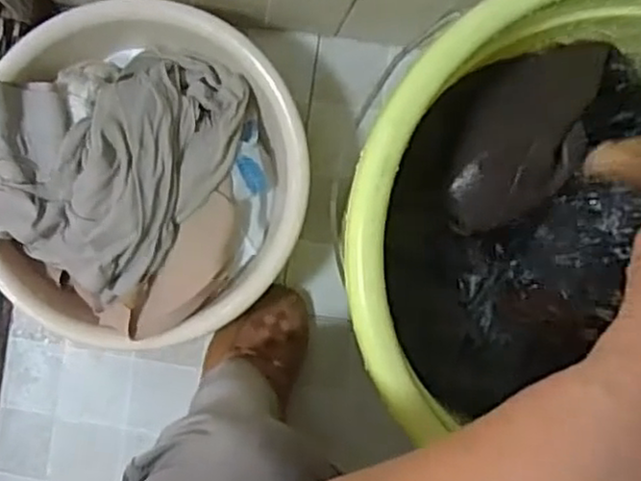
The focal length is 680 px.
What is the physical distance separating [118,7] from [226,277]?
0.866ft

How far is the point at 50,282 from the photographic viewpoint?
620 mm

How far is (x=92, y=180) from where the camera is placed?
57.8 cm

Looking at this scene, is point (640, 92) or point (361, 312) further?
point (640, 92)

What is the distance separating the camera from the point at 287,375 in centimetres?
71.3

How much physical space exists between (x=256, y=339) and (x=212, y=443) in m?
0.378

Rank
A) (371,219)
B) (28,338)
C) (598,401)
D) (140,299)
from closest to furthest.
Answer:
(598,401)
(371,219)
(140,299)
(28,338)

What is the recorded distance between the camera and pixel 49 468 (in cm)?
72.2

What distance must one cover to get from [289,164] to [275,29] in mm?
178

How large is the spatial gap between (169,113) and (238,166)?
3.21 inches

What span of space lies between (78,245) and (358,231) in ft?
0.935

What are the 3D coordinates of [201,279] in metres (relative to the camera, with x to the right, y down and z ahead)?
(-0.110, 0.036, 0.624)

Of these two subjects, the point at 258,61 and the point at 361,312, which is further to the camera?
the point at 258,61

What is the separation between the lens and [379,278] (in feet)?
1.422

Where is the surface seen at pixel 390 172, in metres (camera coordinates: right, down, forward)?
(0.039, -0.041, 0.427)

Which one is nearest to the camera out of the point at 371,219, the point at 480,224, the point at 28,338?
the point at 371,219

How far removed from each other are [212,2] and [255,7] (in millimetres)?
42

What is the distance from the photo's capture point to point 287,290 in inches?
28.62

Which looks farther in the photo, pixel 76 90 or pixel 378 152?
pixel 76 90

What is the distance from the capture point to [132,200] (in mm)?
577

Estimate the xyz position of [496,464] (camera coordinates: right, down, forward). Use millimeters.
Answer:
(60, 80, 272)

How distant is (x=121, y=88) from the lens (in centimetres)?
61.2

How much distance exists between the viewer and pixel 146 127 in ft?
1.955
